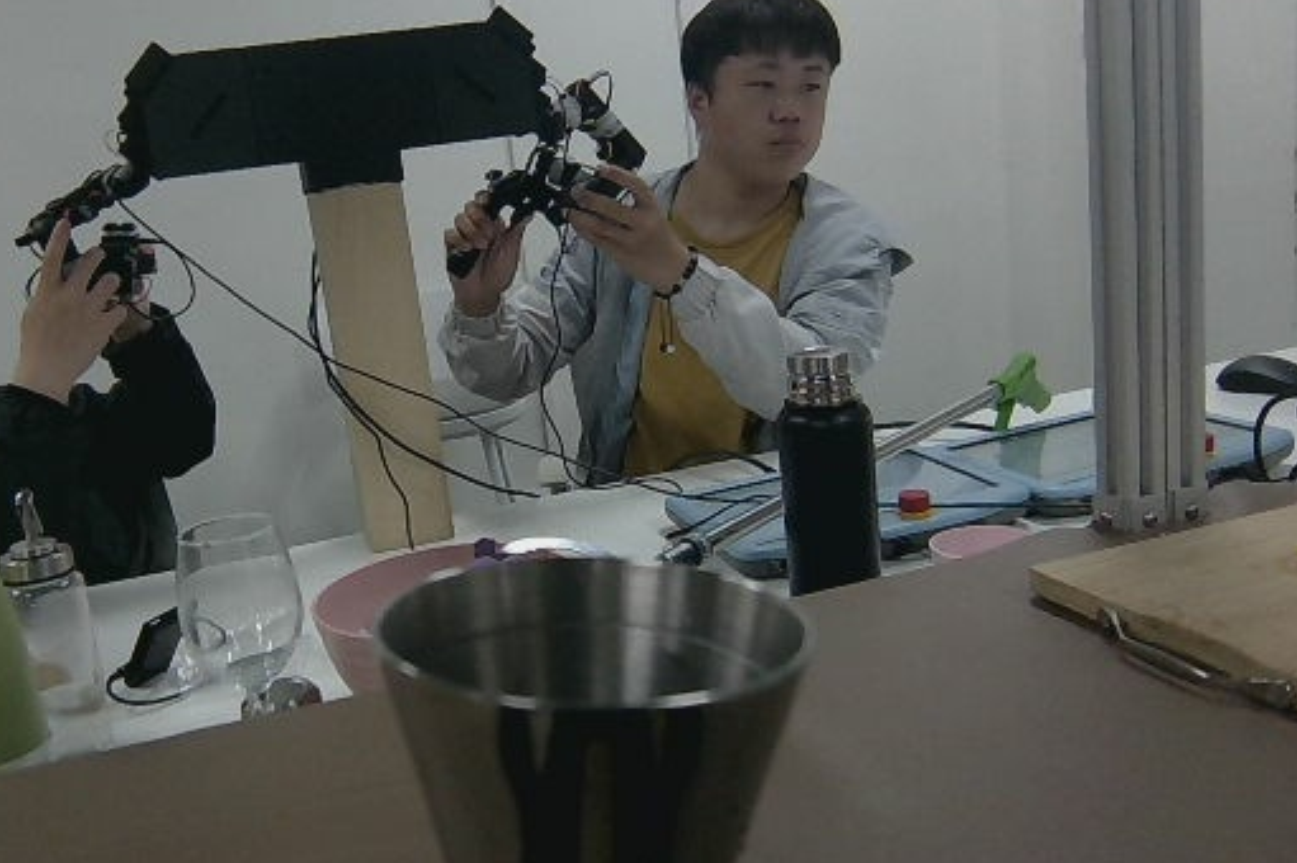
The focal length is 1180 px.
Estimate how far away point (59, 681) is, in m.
0.830
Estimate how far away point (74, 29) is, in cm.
232.2
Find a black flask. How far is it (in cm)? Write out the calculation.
Position in the image: (826, 425)
Edges: (783, 472), (874, 465)
Apparent size = √((874 − 783)² + (472 − 465)²) = 91 px
Actual size ≈ 6.6 cm
Distance = focal length × actual size / apparent size = 1180 × 6.6 / 91 = 85.6 cm
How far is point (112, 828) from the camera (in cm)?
57.1
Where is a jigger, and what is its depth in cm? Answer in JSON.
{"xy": [600, 780], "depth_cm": 16.0}
